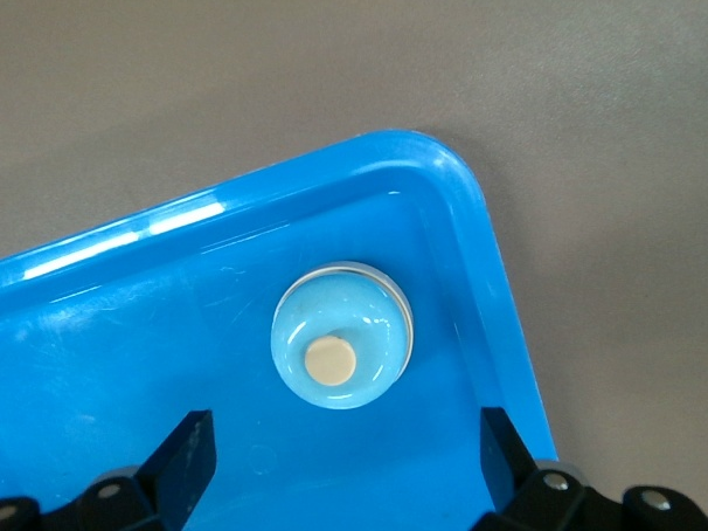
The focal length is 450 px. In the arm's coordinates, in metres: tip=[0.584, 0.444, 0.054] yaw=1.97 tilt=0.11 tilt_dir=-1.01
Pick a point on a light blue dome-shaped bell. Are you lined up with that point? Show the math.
Light blue dome-shaped bell: at (341, 338)
Spot straight below the gripper: (354, 394)
Offset right in the picture ≈ -0.004 m
Offset up in the picture ≈ 0.024 m
Picture right, in the arm's axes = (cos(yaw), sin(yaw)) = (cos(1.97), sin(1.97)) = (-0.389, 0.921)
Picture up, in the arm's axes = (-sin(yaw), cos(yaw)) = (-0.921, -0.389)
Move = offset right · picture right + offset up · picture up = -0.004 · (-0.389, 0.921) + 0.024 · (-0.921, -0.389) = (-0.021, -0.013) m
New position = tip + move = (0.584, 0.444) + (-0.021, -0.013) = (0.563, 0.431) m
Length of the move = √((-0.021)² + (-0.013)²) = 0.025 m
Lined up (within 0.02 m)? 0.025 ≥ 0.02, so no
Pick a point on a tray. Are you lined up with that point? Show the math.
Tray: at (136, 319)
Spot straight below the gripper: (354, 394)
Offset right in the picture ≈ -0.114 m
Offset up in the picture ≈ 0.020 m
Picture right, in the arm's axes = (cos(yaw), sin(yaw)) = (cos(1.97), sin(1.97)) = (-0.389, 0.921)
Picture up, in the arm's axes = (-sin(yaw), cos(yaw)) = (-0.921, -0.389)
Move = offset right · picture right + offset up · picture up = -0.114 · (-0.389, 0.921) + 0.020 · (-0.921, -0.389) = (0.026, -0.113) m
New position = tip + move = (0.584, 0.444) + (0.026, -0.113) = (0.610, 0.331) m
Length of the move = √(0.026² + (-0.113)²) = 0.116 m
Lined up (within 0.02 m)? 0.116 ≥ 0.02, so no
